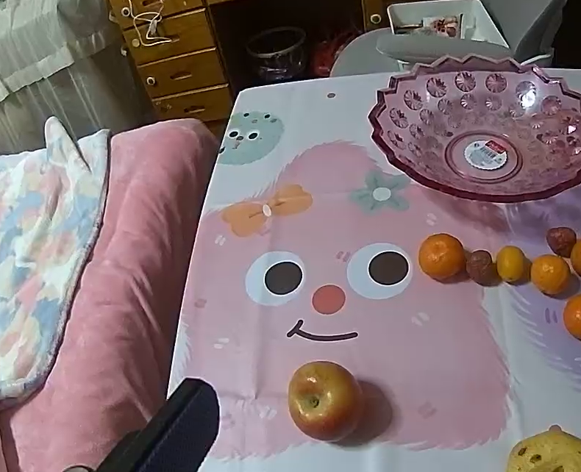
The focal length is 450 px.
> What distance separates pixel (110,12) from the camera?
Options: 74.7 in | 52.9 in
52.9 in
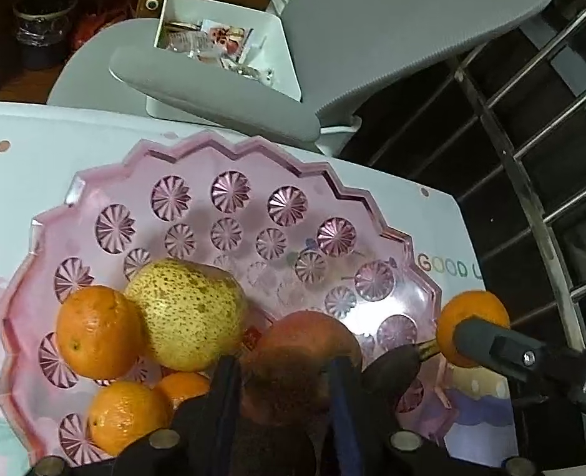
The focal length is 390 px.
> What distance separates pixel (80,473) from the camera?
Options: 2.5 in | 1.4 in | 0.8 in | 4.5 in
2.5 in
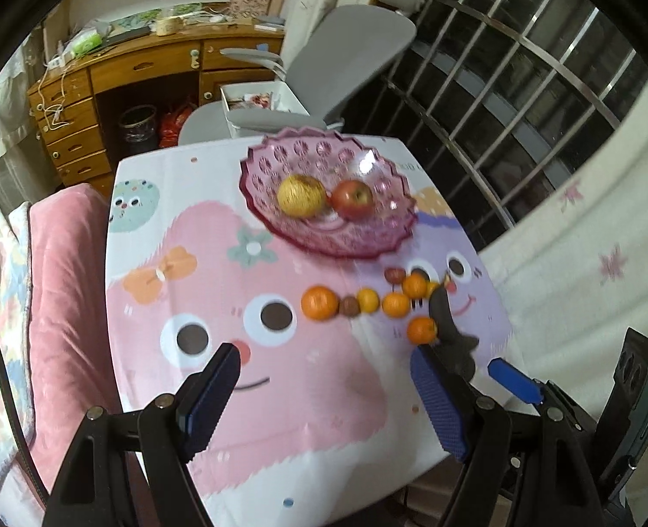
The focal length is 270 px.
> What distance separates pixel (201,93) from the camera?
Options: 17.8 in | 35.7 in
35.7 in
